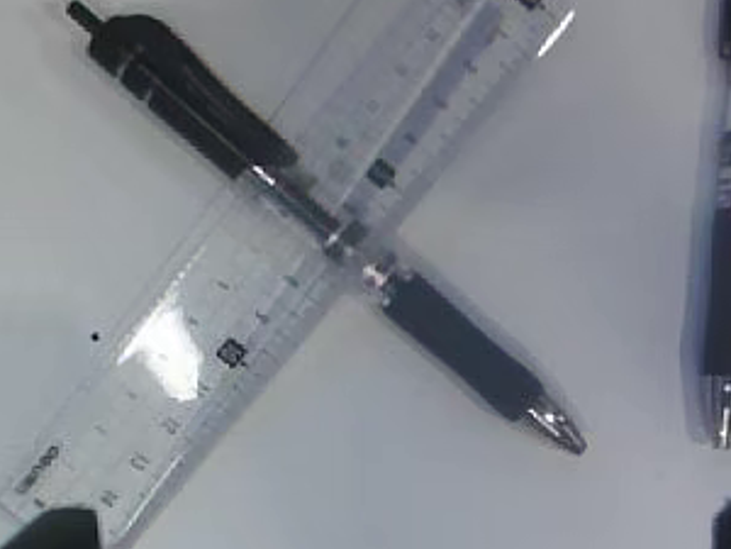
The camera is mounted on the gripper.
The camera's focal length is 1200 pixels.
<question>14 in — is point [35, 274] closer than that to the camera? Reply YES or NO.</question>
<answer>YES</answer>
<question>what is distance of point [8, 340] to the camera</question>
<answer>Its depth is about 258 mm.</answer>
